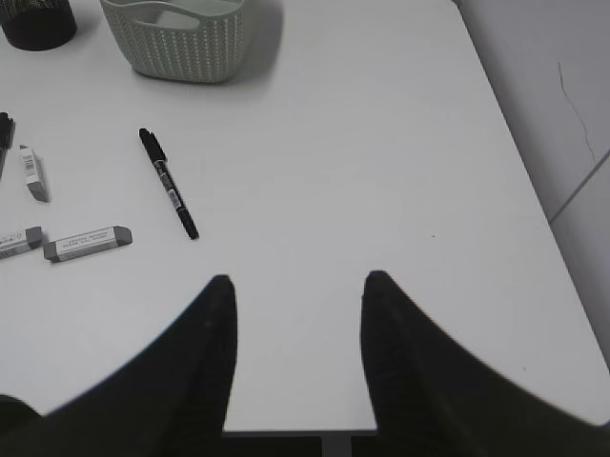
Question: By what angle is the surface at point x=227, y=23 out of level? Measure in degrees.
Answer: ~84°

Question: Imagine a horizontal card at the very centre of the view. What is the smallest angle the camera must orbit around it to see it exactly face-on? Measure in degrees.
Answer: ~35°

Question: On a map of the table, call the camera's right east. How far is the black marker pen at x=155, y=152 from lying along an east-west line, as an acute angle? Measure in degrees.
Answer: ~61°

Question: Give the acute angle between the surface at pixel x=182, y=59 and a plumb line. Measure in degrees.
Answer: ~8°

